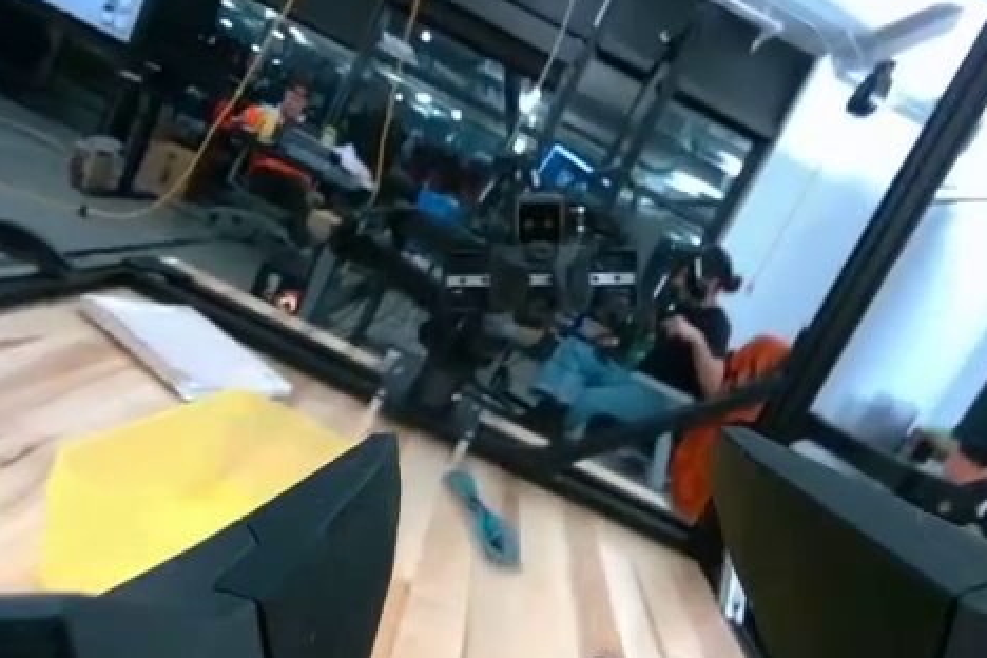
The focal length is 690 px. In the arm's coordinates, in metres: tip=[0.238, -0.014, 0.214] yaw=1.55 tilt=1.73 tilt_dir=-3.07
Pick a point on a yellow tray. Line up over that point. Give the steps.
Yellow tray: at (155, 481)
Where the gripper would land: below the image
Error right in the image ≈ -0.147 m
Error up in the image ≈ 0.315 m
Image right, in the arm's axes = (cos(yaw), sin(yaw)) = (cos(1.55), sin(1.55)) = (0.021, 1.000)
Image up, in the arm's axes = (-sin(yaw), cos(yaw)) = (-1.000, 0.021)
Move = error right · image right + error up · image up = -0.147 · (0.021, 1.000) + 0.315 · (-1.000, 0.021) = (-0.318, -0.140) m
Goal = tip + move = (0.238, -0.014) + (-0.318, -0.140) = (-0.080, -0.154) m
Length of the move = √((-0.318)² + (-0.140)²) = 0.347 m
Lined up before moving (within 0.02 m)? 0.347 ≥ 0.02, so no
